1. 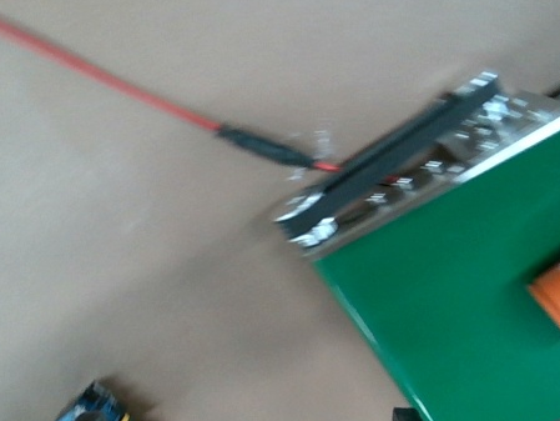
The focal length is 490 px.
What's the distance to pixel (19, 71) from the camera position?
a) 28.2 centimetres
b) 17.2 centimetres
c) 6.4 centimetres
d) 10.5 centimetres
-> a)
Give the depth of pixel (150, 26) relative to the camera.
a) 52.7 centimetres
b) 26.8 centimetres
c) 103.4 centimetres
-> b)
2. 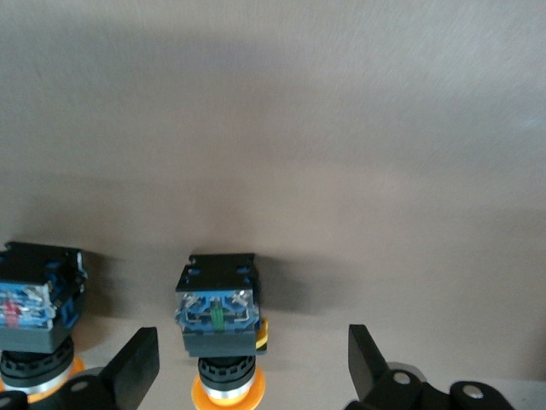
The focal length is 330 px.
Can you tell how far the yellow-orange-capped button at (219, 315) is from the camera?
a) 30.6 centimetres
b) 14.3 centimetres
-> b)
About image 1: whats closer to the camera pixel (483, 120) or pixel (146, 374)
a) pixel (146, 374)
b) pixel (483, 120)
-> b)
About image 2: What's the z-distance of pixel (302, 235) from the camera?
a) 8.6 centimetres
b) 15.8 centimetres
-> b)
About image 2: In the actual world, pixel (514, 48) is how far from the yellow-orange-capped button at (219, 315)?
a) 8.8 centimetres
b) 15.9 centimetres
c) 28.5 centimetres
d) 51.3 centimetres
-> b)
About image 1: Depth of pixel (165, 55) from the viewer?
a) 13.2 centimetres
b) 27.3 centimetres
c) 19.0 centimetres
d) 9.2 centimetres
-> b)
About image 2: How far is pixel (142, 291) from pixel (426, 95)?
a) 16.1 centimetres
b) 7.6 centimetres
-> a)
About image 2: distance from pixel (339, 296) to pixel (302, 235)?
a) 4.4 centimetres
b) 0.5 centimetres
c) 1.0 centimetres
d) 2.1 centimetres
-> a)
